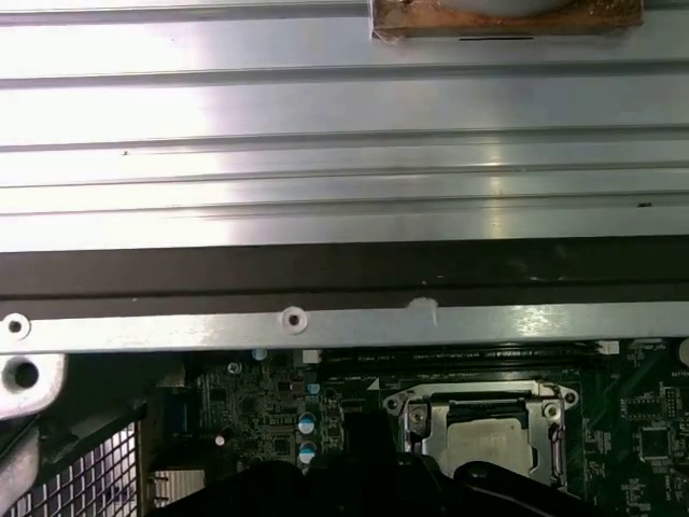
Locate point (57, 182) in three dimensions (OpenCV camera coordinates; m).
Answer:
(-0.171, -0.048, 0.253)

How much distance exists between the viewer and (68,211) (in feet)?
0.835

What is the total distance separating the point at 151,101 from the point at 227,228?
8.7 centimetres

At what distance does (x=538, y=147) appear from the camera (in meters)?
0.255

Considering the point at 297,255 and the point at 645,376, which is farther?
the point at 645,376

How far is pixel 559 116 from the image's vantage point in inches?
9.98

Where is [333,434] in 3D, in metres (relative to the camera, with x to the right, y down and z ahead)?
(-0.005, 0.089, 0.221)

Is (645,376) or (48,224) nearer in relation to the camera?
(645,376)

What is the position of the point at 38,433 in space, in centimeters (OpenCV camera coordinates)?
(-6.5, 3.7, 9.1)

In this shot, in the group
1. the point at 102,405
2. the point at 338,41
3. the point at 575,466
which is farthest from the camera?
the point at 338,41

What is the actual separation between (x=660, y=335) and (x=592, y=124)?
22.3 centimetres

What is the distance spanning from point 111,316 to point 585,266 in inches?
3.32

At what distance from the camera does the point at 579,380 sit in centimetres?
22.4

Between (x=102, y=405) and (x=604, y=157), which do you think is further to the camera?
(x=604, y=157)

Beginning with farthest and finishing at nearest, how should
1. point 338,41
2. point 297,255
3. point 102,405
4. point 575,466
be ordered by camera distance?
point 338,41 > point 575,466 > point 102,405 > point 297,255

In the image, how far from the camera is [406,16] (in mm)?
243

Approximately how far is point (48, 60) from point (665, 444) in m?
0.405

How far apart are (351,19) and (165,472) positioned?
0.854 ft

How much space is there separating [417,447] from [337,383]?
2.03 inches

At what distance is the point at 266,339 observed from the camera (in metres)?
0.076

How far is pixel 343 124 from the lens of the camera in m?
0.253

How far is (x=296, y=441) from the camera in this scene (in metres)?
0.221

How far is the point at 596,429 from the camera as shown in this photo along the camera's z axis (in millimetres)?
223
